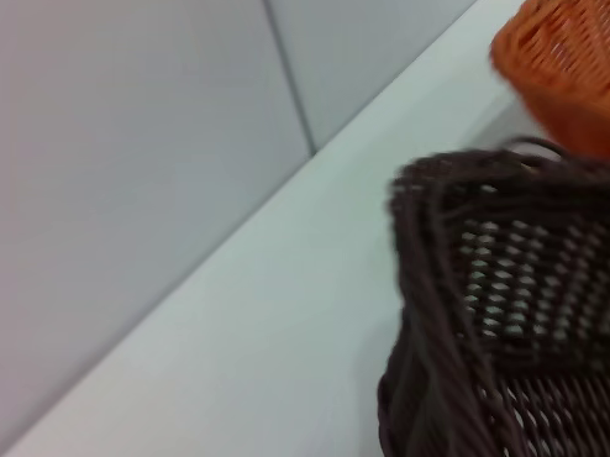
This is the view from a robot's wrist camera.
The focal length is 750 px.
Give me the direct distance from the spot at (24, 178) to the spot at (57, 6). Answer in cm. 9.3cm
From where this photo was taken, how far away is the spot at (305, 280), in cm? 48.7cm
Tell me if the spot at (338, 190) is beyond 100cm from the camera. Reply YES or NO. NO
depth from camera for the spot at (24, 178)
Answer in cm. 40.7cm
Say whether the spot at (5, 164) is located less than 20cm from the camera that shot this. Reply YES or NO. NO
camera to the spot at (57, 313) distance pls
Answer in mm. 461mm
